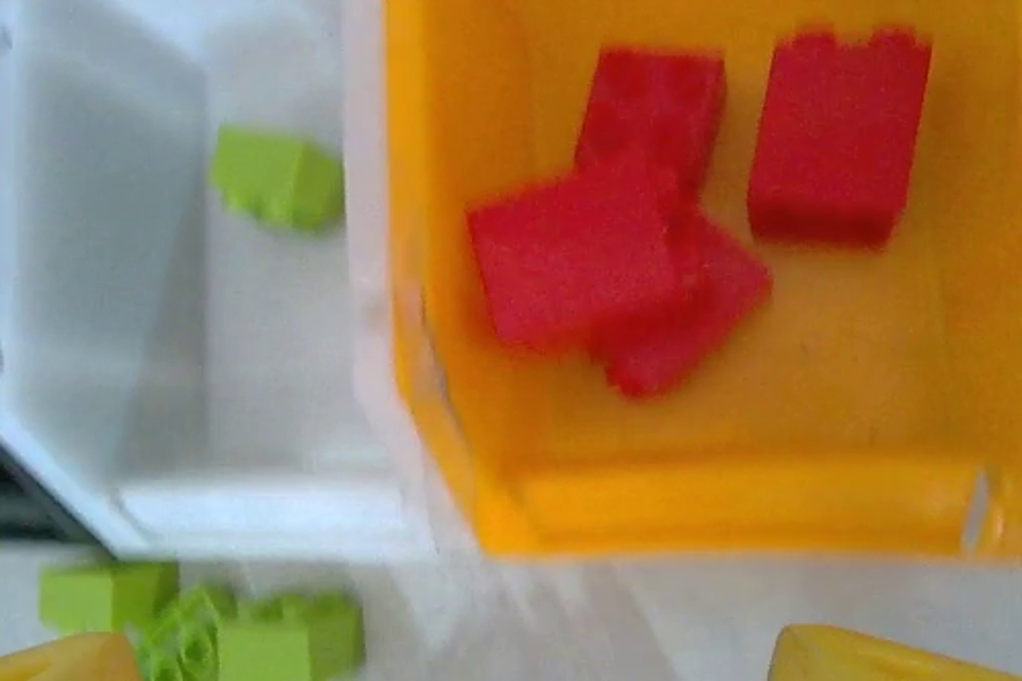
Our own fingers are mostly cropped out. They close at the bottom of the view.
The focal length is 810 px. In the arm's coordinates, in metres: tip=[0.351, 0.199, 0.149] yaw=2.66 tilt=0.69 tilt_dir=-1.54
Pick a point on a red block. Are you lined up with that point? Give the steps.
Red block: at (842, 113)
Spot straight below the gripper: (619, 570)
Error right in the image ≈ 0.055 m
Error up in the image ≈ 0.098 m
Image right, in the arm's axes = (cos(yaw), sin(yaw)) = (cos(2.66), sin(2.66)) = (-0.886, 0.463)
Image up, in the arm's axes = (-sin(yaw), cos(yaw)) = (-0.463, -0.886)
Move = error right * image right + error up * image up = 0.055 * (-0.886, 0.463) + 0.098 * (-0.463, -0.886) = (-0.094, -0.061) m
New position = tip + move = (0.351, 0.199) + (-0.094, -0.061) = (0.257, 0.138) m
Distance to move = sqrt((-0.094)^2 + (-0.061)^2) = 0.112 m
Lined up (within 0.02 m)? 0.112 >= 0.02, so no
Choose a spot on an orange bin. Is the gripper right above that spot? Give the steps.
Orange bin: at (910, 401)
Spot straight below the gripper: (619, 570)
Error right in the image ≈ 0.067 m
Error up in the image ≈ 0.038 m
Image right, in the arm's axes = (cos(yaw), sin(yaw)) = (cos(2.66), sin(2.66)) = (-0.886, 0.463)
Image up, in the arm's axes = (-sin(yaw), cos(yaw)) = (-0.463, -0.886)
Move = error right * image right + error up * image up = 0.067 * (-0.886, 0.463) + 0.038 * (-0.463, -0.886) = (-0.077, -0.003) m
New position = tip + move = (0.351, 0.199) + (-0.077, -0.003) = (0.274, 0.196) m
Distance to move = sqrt((-0.077)^2 + (-0.003)^2) = 0.077 m
Lined up (within 0.02 m)? 0.077 >= 0.02, so no
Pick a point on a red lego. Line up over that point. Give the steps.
Red lego: at (573, 253)
Spot straight below the gripper: (619, 570)
Error right in the image ≈ 0.001 m
Error up in the image ≈ 0.066 m
Image right, in the arm's axes = (cos(yaw), sin(yaw)) = (cos(2.66), sin(2.66)) = (-0.886, 0.463)
Image up, in the arm's axes = (-sin(yaw), cos(yaw)) = (-0.463, -0.886)
Move = error right * image right + error up * image up = 0.001 * (-0.886, 0.463) + 0.066 * (-0.463, -0.886) = (-0.031, -0.058) m
New position = tip + move = (0.351, 0.199) + (-0.031, -0.058) = (0.320, 0.141) m
Distance to move = sqrt((-0.031)^2 + (-0.058)^2) = 0.066 m
Already lined up (within 0.02 m)? 0.066 >= 0.02, so no
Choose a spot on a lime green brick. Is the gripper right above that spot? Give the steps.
Lime green brick: at (276, 179)
Spot straight below the gripper: (619, 570)
Error right in the image ≈ -0.093 m
Error up in the image ≈ 0.109 m
Image right, in the arm's axes = (cos(yaw), sin(yaw)) = (cos(2.66), sin(2.66)) = (-0.886, 0.463)
Image up, in the arm's axes = (-sin(yaw), cos(yaw)) = (-0.463, -0.886)
Move = error right * image right + error up * image up = -0.093 * (-0.886, 0.463) + 0.109 * (-0.463, -0.886) = (0.032, -0.140) m
New position = tip + move = (0.351, 0.199) + (0.032, -0.140) = (0.383, 0.059) m
Distance to move = sqrt(0.032^2 + (-0.140)^2) = 0.144 m
Lined up (within 0.02 m)? 0.144 >= 0.02, so no
